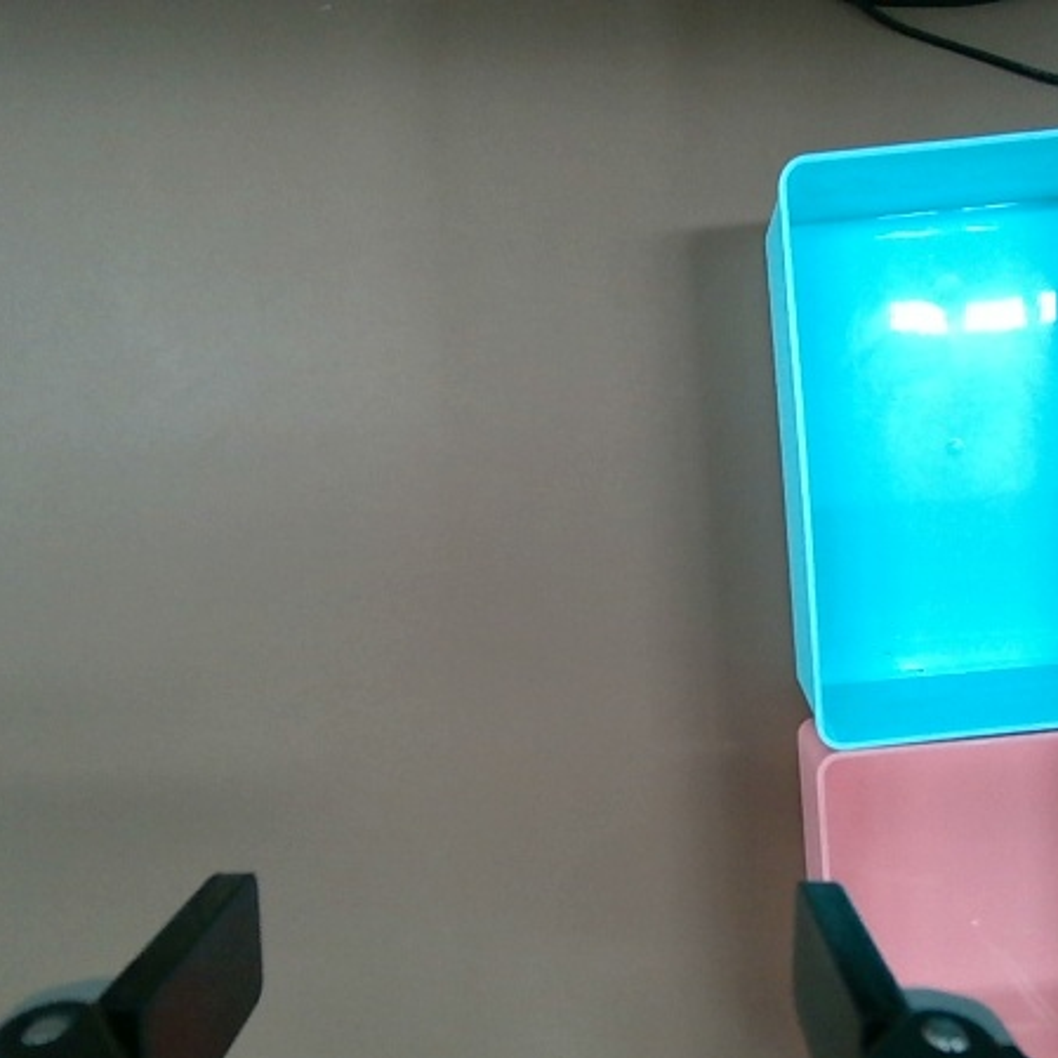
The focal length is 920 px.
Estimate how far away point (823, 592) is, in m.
0.604
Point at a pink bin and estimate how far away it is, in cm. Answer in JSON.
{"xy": [1052, 877], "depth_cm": 62.3}
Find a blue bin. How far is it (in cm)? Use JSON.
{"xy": [1009, 312], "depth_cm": 58.0}
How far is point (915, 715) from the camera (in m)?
0.540
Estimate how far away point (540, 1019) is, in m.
0.639
